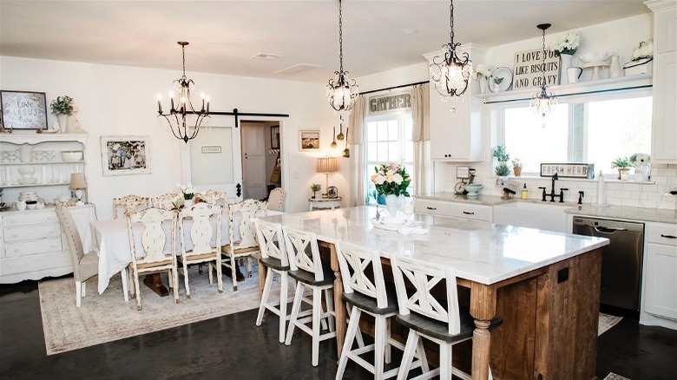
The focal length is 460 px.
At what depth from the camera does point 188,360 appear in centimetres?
343

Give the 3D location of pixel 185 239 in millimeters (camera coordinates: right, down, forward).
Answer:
(-1649, 537, 4941)

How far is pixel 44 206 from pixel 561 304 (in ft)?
19.4

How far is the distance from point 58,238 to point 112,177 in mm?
1069

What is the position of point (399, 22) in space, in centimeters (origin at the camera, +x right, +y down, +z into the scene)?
(61, -166, 455)

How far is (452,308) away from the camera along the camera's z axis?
2326mm

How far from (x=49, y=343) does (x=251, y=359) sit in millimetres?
1756

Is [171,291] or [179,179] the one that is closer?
[171,291]

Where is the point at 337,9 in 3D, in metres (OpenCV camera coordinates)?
(-0.01, -1.61, 4.09)

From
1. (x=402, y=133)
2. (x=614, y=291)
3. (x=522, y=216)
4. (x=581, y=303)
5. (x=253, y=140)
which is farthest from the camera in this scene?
(x=253, y=140)

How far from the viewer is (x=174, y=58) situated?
5938 mm

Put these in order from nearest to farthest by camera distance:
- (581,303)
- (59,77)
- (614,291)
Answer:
(581,303) < (614,291) < (59,77)

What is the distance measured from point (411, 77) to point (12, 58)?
519 cm

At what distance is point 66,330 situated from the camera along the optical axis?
4012 millimetres

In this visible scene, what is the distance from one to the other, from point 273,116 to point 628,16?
5075mm

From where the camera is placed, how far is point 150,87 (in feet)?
21.5

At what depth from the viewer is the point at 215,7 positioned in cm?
395

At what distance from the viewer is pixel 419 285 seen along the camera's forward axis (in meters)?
2.46

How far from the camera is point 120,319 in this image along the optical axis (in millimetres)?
4246

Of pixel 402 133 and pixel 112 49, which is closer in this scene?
pixel 112 49

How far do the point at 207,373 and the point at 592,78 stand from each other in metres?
4.52

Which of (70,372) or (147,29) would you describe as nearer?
(70,372)

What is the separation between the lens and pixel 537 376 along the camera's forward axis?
264 cm
